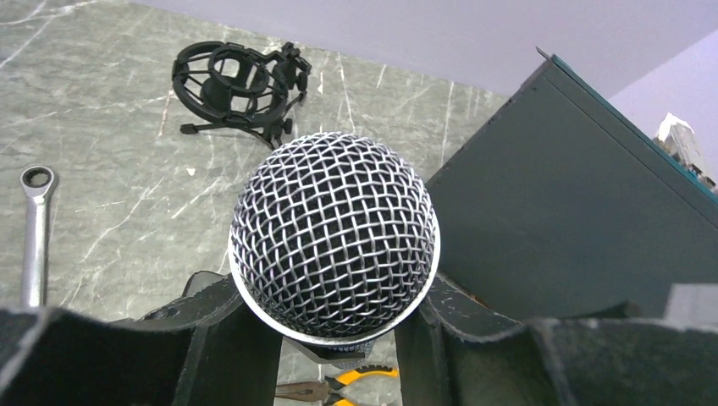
(1) Is a right pan the correct fix for the wrench at pixel x=35, y=233 being off-centre?
Solution: no
(2) If sunlight bounced off a mirror at the microphone at pixel x=334, y=236 and landed on the wrench at pixel x=35, y=233, which way in the frame would the reflected light travel, left or right?
Solution: left
(3) Does the microphone at pixel x=334, y=236 miss out on being the less distant of it and the wrench at pixel x=35, y=233 from the lens?
Solution: no
